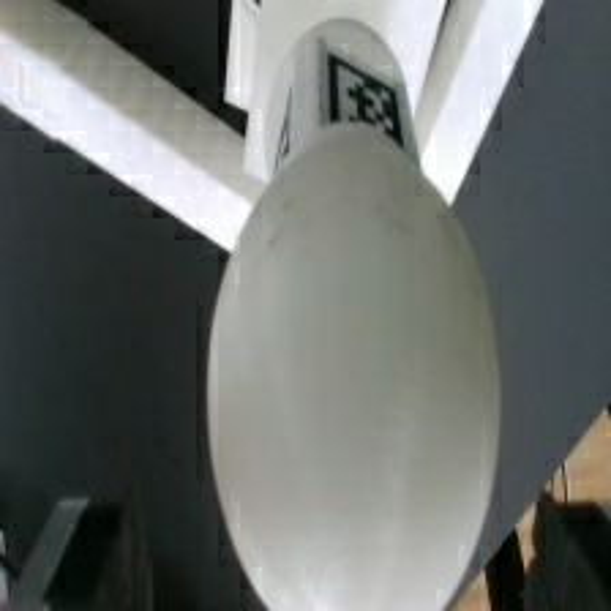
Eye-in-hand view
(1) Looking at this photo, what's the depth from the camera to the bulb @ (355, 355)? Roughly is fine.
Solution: 3 inches.
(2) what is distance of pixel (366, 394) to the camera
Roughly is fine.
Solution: 3 inches.
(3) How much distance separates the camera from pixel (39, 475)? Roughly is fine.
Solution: 13 inches.
